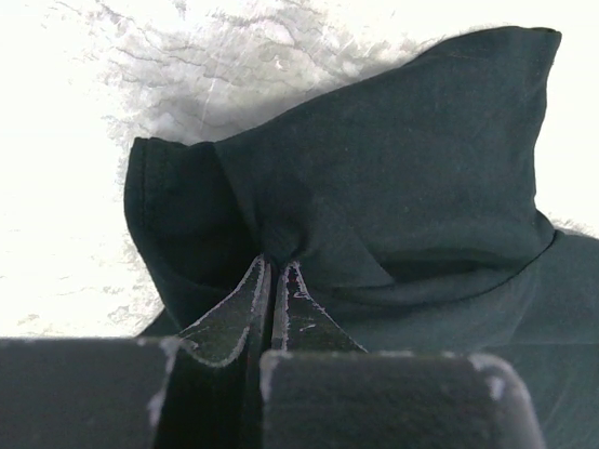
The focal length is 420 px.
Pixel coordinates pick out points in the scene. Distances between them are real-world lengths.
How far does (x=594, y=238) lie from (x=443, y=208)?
0.15 meters

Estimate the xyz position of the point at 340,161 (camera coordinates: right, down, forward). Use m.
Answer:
(0.020, -0.031, 0.208)

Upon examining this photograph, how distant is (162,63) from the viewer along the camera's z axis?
0.18 meters

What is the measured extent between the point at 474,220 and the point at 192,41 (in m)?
0.18

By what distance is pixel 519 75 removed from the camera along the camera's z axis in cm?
22.6

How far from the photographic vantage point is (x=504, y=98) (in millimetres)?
229

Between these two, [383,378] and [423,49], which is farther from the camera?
[423,49]

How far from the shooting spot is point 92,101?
17.6 cm

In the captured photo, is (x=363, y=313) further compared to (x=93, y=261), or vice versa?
(x=363, y=313)

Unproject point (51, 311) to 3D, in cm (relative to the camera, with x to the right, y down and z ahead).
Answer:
(-12.6, 4.4, 21.2)

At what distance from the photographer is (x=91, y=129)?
181mm

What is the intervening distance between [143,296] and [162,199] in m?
0.06

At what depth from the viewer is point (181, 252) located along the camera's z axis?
7.85 inches

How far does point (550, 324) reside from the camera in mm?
309

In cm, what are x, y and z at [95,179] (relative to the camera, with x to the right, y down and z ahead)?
(-9.3, -2.1, 19.1)

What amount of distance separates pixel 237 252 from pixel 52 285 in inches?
3.68

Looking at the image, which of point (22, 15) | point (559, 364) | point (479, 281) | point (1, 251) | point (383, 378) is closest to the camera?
point (383, 378)

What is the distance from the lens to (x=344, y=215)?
0.21m

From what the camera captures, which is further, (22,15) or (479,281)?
(479,281)

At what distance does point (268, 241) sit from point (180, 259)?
0.140 ft

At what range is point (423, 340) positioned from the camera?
24.7cm

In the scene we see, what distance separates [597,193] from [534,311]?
0.09 metres

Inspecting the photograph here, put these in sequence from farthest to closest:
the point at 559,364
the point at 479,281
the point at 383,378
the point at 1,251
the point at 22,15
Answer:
the point at 559,364 > the point at 479,281 > the point at 1,251 > the point at 22,15 > the point at 383,378
